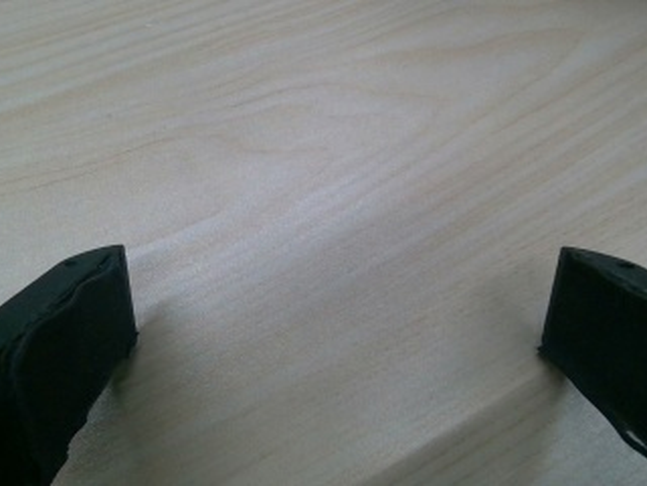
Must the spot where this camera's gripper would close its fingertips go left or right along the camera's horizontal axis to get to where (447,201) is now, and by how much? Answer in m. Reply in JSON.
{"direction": "right", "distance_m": 0.029}

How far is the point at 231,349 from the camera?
0.095 metres

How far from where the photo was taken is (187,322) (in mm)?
97

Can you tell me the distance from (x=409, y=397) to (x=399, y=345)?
0.011m

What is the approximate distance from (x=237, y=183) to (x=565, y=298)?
78mm

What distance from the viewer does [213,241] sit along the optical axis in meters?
0.107

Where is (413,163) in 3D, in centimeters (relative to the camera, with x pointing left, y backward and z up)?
(-2.4, -11.9, 2.1)

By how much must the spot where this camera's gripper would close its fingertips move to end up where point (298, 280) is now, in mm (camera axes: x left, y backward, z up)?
(9, 11, -1)

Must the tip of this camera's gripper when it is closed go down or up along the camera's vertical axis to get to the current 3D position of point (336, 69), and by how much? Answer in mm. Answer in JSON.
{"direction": "up", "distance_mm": 60}

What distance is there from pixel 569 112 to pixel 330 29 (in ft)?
0.250

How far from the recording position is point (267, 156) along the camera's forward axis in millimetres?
119

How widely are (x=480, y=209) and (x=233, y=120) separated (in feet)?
0.234

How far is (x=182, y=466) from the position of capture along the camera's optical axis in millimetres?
84

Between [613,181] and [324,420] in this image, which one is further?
[613,181]

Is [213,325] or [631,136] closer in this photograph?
[213,325]

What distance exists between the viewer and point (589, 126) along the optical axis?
0.419 ft

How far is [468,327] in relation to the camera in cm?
10.0

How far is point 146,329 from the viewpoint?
0.316ft

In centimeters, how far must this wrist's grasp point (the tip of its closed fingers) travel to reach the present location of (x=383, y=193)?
2.4

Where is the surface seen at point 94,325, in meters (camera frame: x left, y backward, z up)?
(0.039, -0.072, -0.014)

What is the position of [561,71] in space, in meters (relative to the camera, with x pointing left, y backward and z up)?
(-0.072, -0.137, 0.052)

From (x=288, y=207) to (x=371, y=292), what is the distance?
0.030 meters

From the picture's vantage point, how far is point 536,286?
105 millimetres

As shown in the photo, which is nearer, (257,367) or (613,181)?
(257,367)

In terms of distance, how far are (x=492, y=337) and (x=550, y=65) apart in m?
0.091
